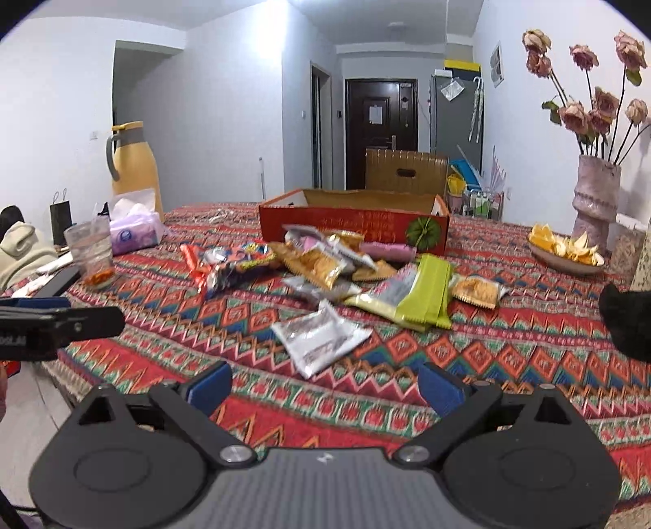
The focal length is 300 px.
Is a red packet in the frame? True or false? True.
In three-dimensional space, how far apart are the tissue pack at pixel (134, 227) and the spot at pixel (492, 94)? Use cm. 279.4 centimeters.
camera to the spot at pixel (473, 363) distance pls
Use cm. 23.9 centimeters.
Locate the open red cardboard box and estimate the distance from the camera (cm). (354, 224), 48.5 centimeters
